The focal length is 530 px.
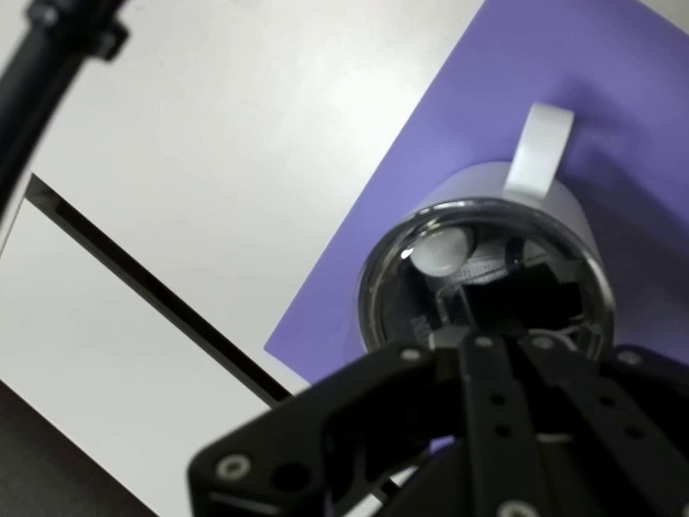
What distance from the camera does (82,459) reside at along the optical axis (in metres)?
0.441

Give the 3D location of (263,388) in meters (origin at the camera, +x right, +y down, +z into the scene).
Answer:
(-0.053, 0.087, 0.355)

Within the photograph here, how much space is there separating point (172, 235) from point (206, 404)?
12.0 centimetres

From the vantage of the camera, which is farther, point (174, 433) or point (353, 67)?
point (174, 433)

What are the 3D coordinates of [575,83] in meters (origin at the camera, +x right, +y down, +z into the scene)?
(0.103, -0.078, 0.226)

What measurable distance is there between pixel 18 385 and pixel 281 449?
41.6 centimetres

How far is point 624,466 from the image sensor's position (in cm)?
7.7

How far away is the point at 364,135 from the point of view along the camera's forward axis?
270 millimetres

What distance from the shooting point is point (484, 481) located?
7.3 centimetres

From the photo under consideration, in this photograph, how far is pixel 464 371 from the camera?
0.357ft

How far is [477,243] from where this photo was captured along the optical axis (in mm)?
176

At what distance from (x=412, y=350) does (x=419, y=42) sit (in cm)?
17.7

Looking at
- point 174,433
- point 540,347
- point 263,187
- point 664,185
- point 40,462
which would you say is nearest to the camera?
point 540,347

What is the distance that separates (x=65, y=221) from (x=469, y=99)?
27.6 centimetres

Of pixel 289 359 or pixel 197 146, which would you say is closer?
pixel 197 146

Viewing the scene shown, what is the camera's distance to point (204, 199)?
1.036 feet

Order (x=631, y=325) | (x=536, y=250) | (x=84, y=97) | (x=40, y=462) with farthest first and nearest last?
(x=40, y=462)
(x=84, y=97)
(x=631, y=325)
(x=536, y=250)

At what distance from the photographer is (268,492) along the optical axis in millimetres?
86

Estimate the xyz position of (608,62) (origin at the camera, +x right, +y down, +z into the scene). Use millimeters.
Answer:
(114, -85, 219)

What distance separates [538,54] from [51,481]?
448 mm

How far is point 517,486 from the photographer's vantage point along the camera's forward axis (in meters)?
0.072

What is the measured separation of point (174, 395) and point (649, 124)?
1.088 feet

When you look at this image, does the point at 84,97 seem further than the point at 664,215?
Yes
